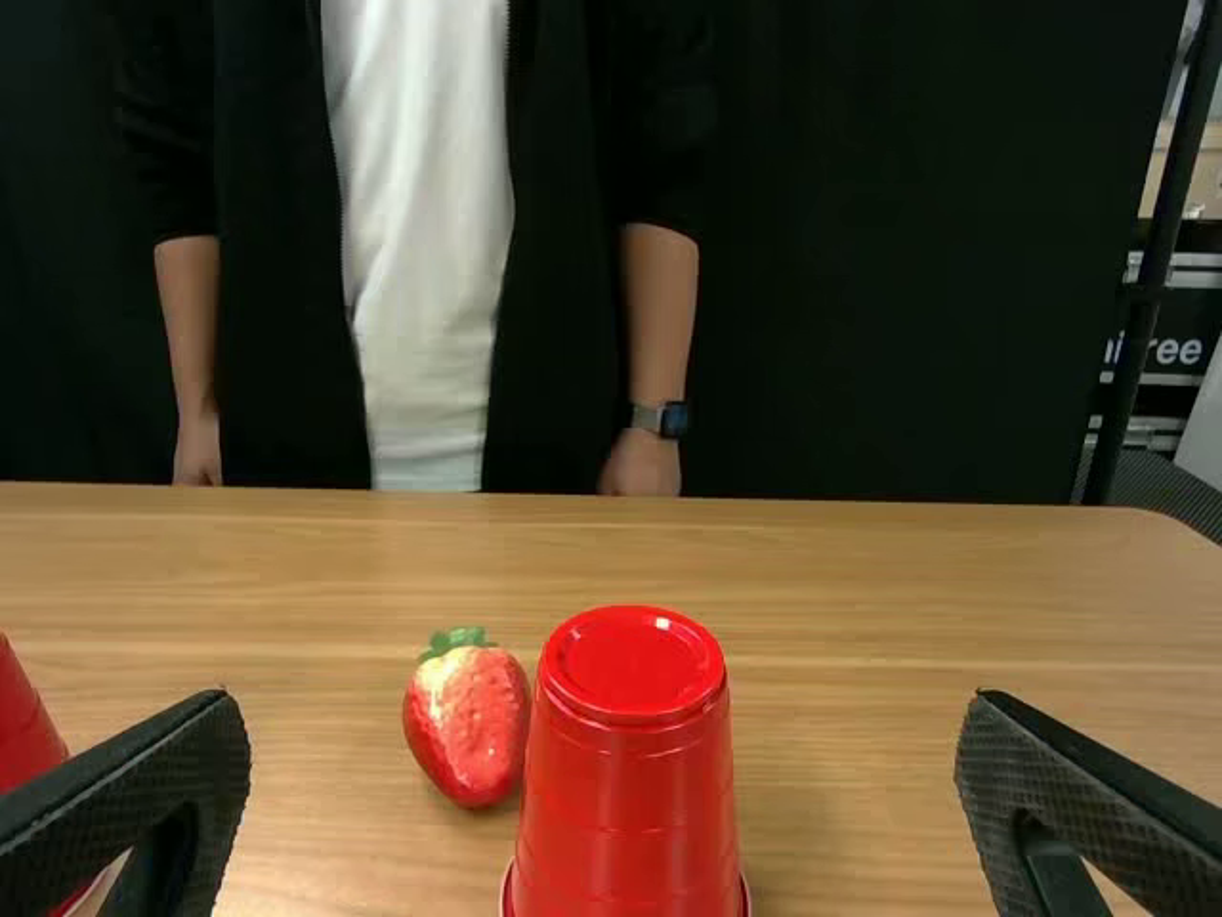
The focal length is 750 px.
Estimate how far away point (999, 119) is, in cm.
77.2
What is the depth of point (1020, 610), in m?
0.481
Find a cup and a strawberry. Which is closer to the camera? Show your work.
Cup: at (631, 830), depth ≈ 21.3 cm
Strawberry: at (468, 696), depth ≈ 32.9 cm
Comparison: 21.3 < 32.9
Closer: cup
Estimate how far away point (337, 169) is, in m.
0.600
